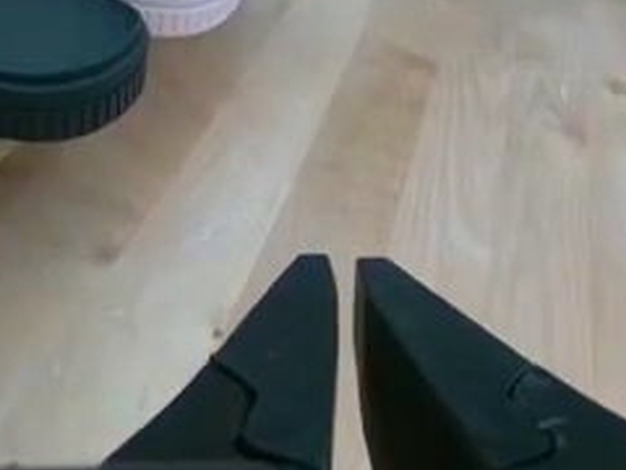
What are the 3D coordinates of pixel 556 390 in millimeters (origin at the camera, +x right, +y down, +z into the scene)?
(20, 13, 72)

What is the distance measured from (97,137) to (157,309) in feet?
0.305

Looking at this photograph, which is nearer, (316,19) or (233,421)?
(233,421)

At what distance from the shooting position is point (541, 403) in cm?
7.0

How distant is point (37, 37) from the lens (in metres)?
0.266

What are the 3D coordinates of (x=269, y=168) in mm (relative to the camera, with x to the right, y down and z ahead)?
(-20, -30, 375)

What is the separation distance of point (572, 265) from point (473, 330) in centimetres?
32.7

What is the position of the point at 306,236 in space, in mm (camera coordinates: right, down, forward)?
(-3, 0, 351)

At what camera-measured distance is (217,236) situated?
1.100 feet

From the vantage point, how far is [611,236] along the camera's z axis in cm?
42.1

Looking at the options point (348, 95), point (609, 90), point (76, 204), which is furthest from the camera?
point (609, 90)

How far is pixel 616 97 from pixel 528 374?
1.628 ft

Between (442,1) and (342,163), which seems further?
(442,1)

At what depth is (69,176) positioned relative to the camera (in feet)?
1.090

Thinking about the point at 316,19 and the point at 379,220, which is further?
the point at 316,19

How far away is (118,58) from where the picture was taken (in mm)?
270

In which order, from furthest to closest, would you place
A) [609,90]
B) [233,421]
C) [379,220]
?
[609,90] → [379,220] → [233,421]

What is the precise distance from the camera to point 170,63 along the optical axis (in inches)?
15.96

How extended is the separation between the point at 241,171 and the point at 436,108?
13.8 cm

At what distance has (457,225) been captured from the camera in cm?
38.9

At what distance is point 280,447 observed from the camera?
62mm

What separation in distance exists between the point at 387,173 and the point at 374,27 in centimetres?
13.5
